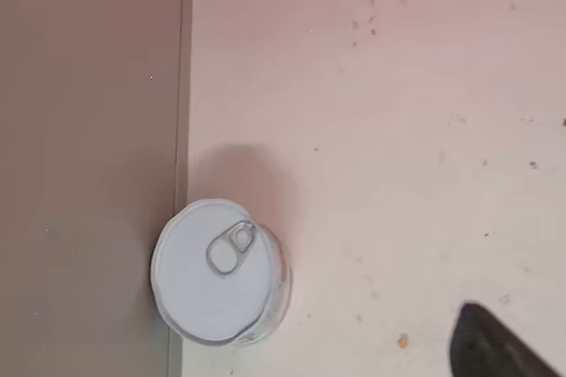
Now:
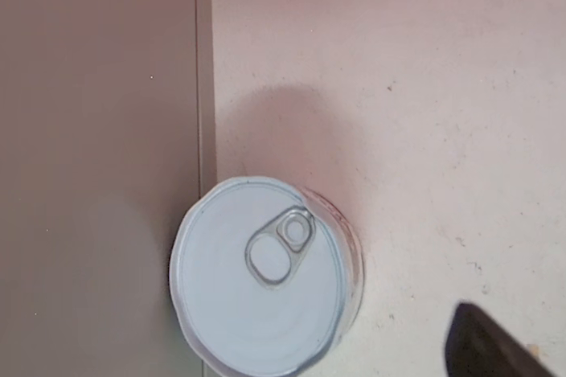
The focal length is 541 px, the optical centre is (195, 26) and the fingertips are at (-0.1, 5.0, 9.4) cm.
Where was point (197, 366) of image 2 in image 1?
[163, 339]
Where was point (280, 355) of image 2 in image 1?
[227, 325]
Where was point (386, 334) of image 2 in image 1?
[305, 329]
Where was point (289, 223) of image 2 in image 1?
[238, 232]
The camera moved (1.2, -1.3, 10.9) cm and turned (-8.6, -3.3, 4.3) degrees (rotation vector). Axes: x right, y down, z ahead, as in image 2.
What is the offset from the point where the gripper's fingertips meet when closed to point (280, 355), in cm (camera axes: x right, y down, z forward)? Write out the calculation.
Match in image 1: (227, 325)
Lens distortion: small
Corrected for the turn = (227, 325) rotated by (8.6, 3.3, -4.3) degrees = (273, 224)
Disparity in y = 224 - 355 = -131 px
Pixels from centre = 224 - 26 = 198 px
Depth = (focal length · move down - pixels from centre · move ahead) / disparity = (541 · (-1.3) - 198 · 10.9) / (-131) = (-703.3 - 2158.2) / (-131) = -2861.5 / (-131) = 21.8 cm
Right of the camera ≈ 3.5 cm
Down from the camera ≈ 12.4 cm
Offset = (right, down, depth) - fingertips = (3.5, 12.4, 21.8) - (-0.1, 5.0, 9.4) = (3.6, 7.4, 12.4) cm
If I closed now, would that point be between the fingertips? no
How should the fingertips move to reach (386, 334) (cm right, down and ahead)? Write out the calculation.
Match in image 1: (305, 329)
Lens distortion: small
Corrected for the turn = (305, 329) rotated by (8.6, 3.3, -4.3) degrees = (348, 224)
Disparity in y = 224 - 334 = -110 px
Pixels from centre = 224 - 26 = 198 px
Depth = (focal length · move down - pixels from centre · move ahead) / disparity = (541 · (-1.3) - 198 · 10.9) / (-110) = (-703.3 - 2158.2) / (-110) = -2861.5 / (-110) = 26.0 cm
Right of the camera ≈ 9.2 cm
Down from the camera ≈ 13.9 cm
Offset = (right, down, depth) - fingertips = (9.2, 13.9, 26.0) - (-0.1, 5.0, 9.4) = (9.3, 8.9, 16.6) cm
If I closed now, would that point be between the fingertips? no
